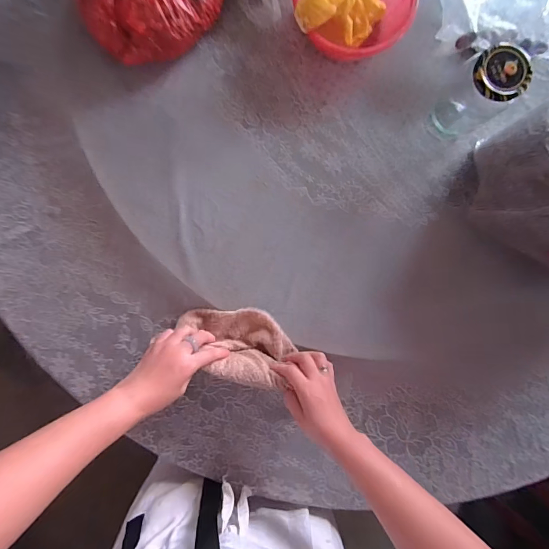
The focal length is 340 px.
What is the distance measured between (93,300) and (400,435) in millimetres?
564

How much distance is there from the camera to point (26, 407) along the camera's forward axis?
4.599 ft

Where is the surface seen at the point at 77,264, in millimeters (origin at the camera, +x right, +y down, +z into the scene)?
(-328, -17, 554)

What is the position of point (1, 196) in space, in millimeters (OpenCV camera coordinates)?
(-450, -128, 545)

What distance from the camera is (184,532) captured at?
1.571 ft

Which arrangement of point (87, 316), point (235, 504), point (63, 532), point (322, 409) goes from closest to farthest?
point (322, 409) → point (235, 504) → point (87, 316) → point (63, 532)

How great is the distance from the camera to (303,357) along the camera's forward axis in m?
0.502

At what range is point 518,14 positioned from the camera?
0.500 metres

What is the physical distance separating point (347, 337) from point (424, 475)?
0.897 ft

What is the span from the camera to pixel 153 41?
48.0cm

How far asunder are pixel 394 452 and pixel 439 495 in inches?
4.16

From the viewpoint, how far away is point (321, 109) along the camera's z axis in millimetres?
546

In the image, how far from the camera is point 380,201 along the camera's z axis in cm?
55.0

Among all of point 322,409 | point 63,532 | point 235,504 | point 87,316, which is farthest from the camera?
point 63,532

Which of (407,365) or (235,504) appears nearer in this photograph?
(235,504)

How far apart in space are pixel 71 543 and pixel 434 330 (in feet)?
5.485

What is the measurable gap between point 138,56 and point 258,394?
55.5 centimetres

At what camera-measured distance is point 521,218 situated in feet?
1.601

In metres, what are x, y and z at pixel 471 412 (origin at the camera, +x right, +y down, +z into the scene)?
(0.334, 0.234, 0.596)

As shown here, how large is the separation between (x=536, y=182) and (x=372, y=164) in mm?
213

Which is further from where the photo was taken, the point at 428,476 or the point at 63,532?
the point at 63,532

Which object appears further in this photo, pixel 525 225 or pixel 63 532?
pixel 63 532

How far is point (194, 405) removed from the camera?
0.565 metres
